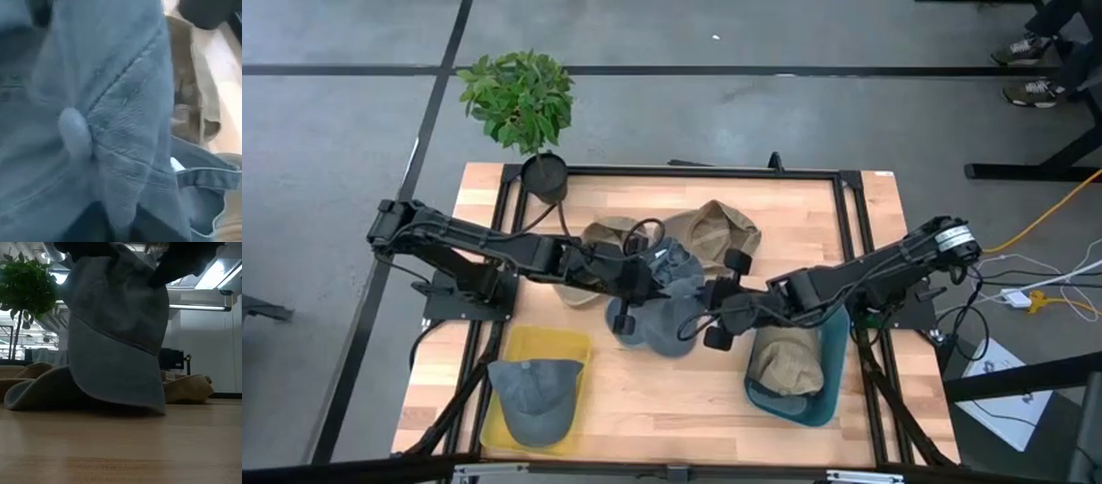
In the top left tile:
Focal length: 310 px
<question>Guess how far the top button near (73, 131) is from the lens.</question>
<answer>0.090 metres</answer>
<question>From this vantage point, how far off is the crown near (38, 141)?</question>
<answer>0.113 metres</answer>
